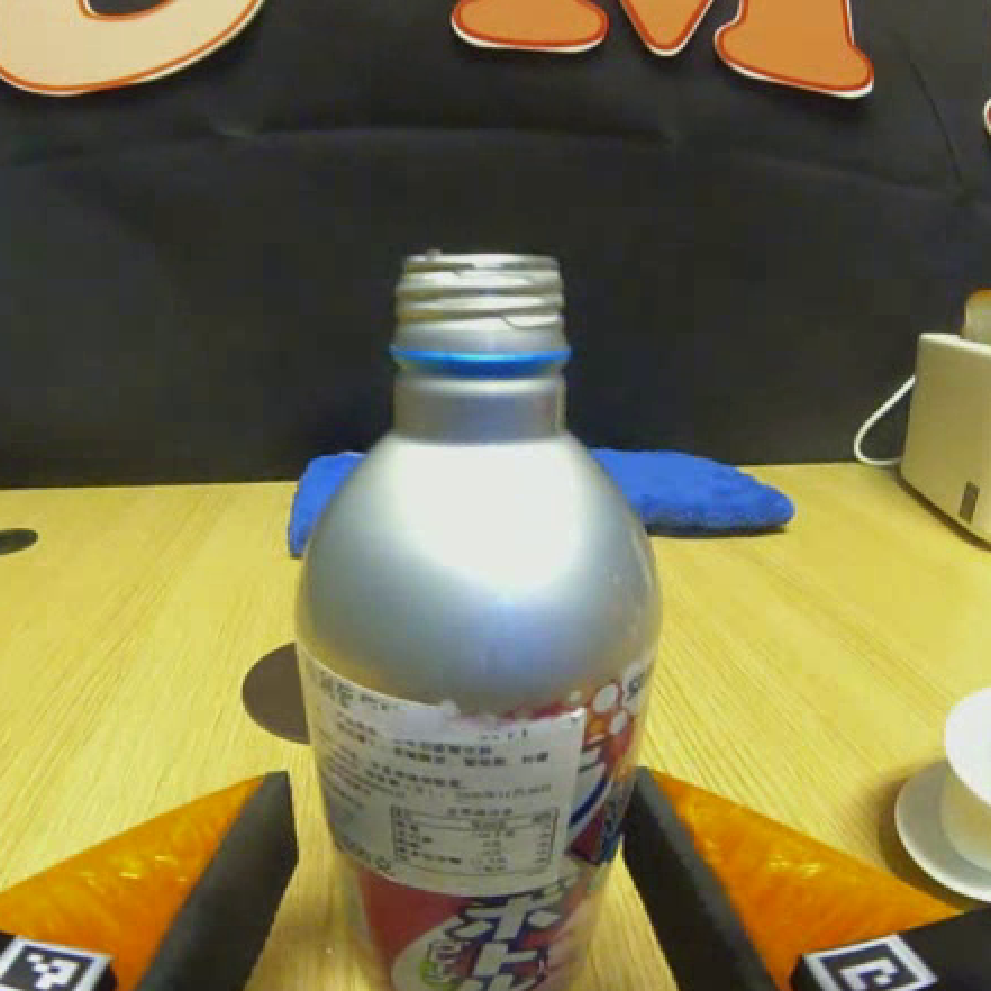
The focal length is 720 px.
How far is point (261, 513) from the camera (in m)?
0.50
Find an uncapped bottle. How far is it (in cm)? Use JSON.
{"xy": [477, 610], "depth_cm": 9.2}
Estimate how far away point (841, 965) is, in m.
0.06
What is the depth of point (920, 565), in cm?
37.9
